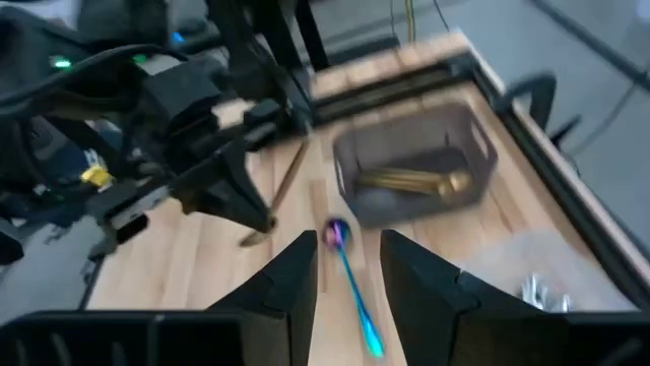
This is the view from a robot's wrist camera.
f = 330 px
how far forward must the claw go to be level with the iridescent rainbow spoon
324 millimeters
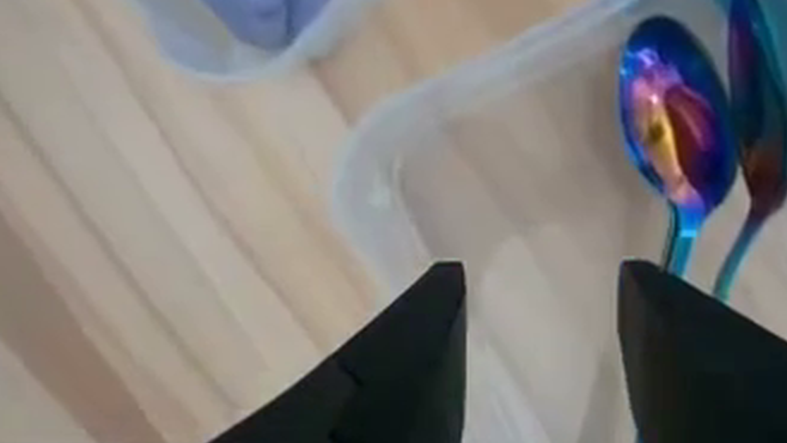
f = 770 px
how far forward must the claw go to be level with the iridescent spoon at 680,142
139 millimeters
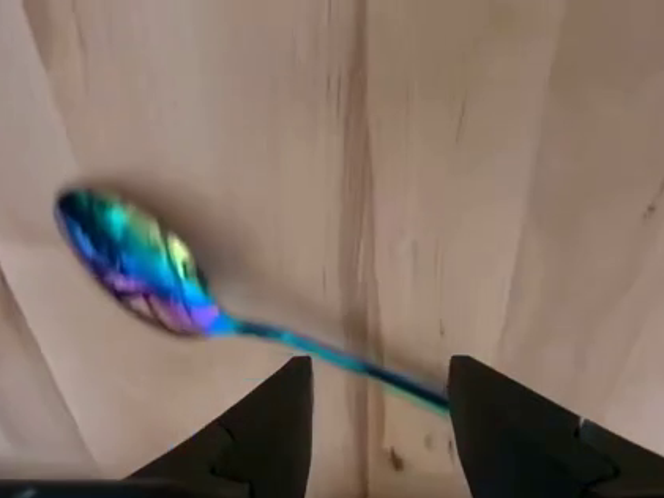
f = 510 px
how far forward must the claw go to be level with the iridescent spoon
56 millimeters
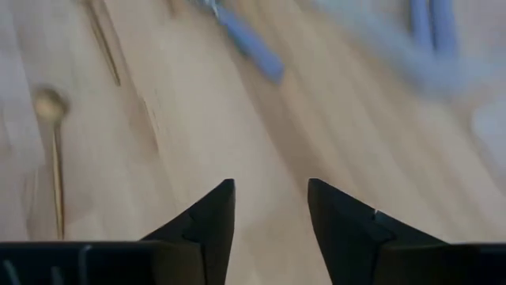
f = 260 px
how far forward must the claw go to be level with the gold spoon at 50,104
194 millimeters
